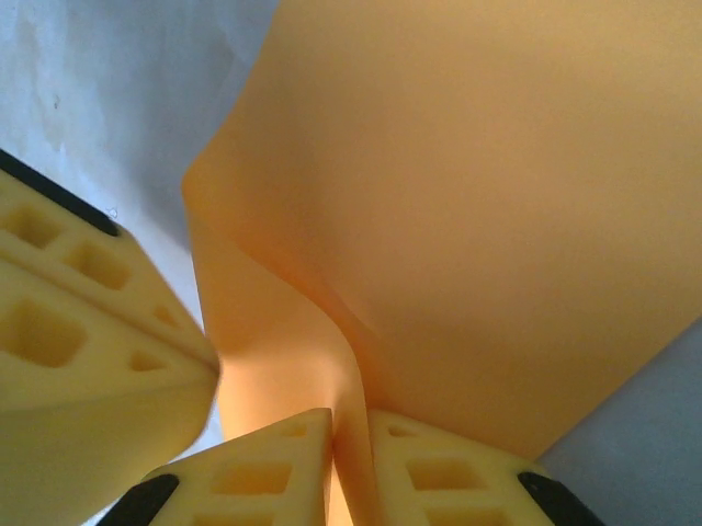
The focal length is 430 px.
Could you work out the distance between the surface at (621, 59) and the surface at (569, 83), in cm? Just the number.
0.7
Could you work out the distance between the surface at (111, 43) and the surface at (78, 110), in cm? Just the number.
3.2
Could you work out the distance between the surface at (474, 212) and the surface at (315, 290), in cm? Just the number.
4.0
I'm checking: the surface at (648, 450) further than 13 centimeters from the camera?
Nope
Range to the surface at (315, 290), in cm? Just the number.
9.8
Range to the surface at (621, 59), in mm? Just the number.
61
